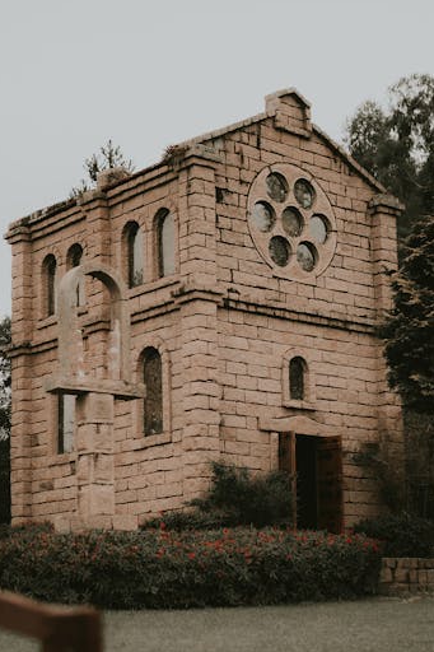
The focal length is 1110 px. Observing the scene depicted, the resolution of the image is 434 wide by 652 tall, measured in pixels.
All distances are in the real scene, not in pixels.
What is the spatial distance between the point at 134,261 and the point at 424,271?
6.45 m

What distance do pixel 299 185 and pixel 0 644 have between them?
1531 centimetres

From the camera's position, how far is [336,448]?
22598 millimetres

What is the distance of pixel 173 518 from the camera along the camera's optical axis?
18.9 meters

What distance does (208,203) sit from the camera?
21800 mm

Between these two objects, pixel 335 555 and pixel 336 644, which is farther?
pixel 335 555

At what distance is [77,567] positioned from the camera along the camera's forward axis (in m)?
14.0

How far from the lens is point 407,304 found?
19.5m

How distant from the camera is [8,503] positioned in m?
28.4

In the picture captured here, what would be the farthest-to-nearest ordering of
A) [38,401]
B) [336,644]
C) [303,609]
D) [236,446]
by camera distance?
[38,401], [236,446], [303,609], [336,644]

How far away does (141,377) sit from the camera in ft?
73.1

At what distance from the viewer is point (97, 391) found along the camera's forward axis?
16.5m

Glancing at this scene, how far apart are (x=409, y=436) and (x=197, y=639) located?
47.4 feet

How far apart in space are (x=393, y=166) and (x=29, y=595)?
2966 cm

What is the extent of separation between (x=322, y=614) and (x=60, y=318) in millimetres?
6321

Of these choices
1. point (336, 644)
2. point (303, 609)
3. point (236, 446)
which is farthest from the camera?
point (236, 446)

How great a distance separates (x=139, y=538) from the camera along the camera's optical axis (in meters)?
15.2

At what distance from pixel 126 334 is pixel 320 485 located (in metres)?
6.73

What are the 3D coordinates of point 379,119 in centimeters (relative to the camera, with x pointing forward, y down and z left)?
(4292, -765, -609)

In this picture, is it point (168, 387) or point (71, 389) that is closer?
point (71, 389)

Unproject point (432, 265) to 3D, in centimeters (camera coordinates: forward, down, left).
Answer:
(1945, -102, -370)

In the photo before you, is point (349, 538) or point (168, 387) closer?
point (349, 538)

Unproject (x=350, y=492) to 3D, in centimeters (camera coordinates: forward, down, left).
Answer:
(2232, 336, -271)
